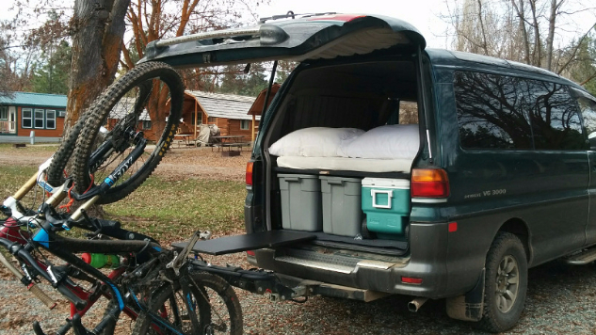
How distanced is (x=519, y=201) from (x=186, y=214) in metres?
7.31

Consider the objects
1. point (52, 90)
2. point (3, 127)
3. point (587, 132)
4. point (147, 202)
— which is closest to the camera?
point (587, 132)

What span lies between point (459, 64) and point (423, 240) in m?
1.50

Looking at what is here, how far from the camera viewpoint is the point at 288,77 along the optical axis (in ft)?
18.2

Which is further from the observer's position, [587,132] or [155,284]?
[587,132]

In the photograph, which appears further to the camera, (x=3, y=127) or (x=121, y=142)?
(x=3, y=127)

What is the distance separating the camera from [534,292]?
20.1 feet

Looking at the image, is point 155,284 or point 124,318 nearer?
point 155,284

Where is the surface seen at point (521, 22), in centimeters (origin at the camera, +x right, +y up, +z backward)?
(590, 385, -1598)

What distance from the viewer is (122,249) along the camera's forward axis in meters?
3.64

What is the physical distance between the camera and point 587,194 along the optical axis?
595 cm

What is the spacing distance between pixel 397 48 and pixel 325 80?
3.41 ft

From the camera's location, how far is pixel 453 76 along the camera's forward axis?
183 inches

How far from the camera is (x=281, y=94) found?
555 cm

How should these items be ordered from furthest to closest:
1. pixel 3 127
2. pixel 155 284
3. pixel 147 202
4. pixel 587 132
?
pixel 3 127 → pixel 147 202 → pixel 587 132 → pixel 155 284

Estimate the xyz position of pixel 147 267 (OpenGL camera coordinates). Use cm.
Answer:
(-90, -60, -368)

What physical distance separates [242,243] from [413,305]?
1.37 metres

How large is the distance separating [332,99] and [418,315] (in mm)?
2211

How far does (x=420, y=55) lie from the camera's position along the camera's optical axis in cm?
450

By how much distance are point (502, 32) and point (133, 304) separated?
1799 cm

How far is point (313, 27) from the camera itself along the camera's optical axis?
3.88 m

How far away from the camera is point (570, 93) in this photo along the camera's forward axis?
6123 millimetres

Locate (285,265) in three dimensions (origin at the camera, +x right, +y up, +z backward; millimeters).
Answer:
(-98, -793, -4924)
